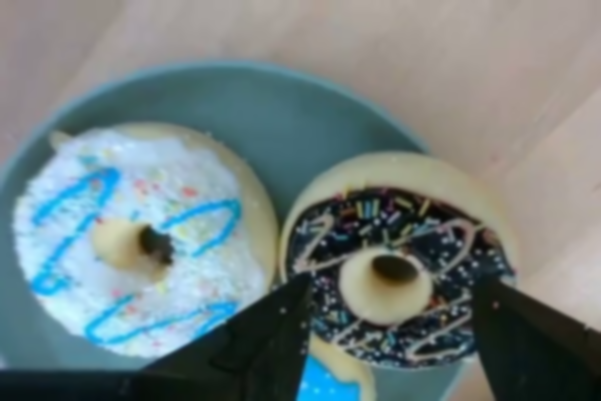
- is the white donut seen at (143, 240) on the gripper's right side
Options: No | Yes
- No
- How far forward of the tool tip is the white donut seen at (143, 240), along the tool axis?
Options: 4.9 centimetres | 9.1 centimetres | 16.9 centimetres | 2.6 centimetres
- 2.6 centimetres
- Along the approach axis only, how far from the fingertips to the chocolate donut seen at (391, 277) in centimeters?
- 2.0 centimetres.
